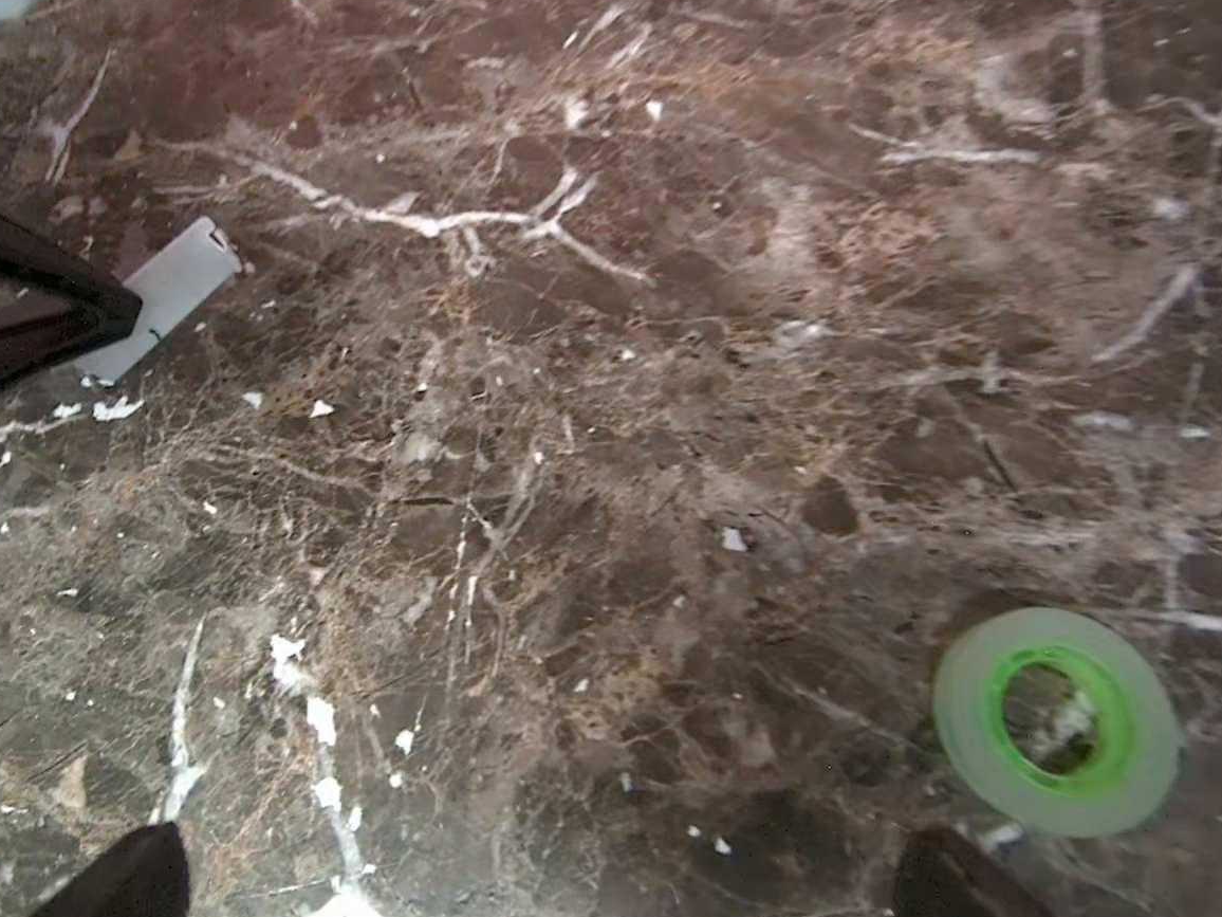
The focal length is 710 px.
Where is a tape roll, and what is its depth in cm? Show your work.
Location: (1111, 788)
Edge pixels: (1001, 810), (1114, 632)
Apparent span = √((1114 - 1001)² + (810 - 632)²) = 211 px
True span ≈ 5.1 cm
Distance from the camera = focal length · true span / apparent span = 710 · 5.1 / 211 = 17.2 cm
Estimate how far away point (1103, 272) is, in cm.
22.1
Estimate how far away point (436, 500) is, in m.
0.239
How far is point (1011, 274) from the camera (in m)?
0.226
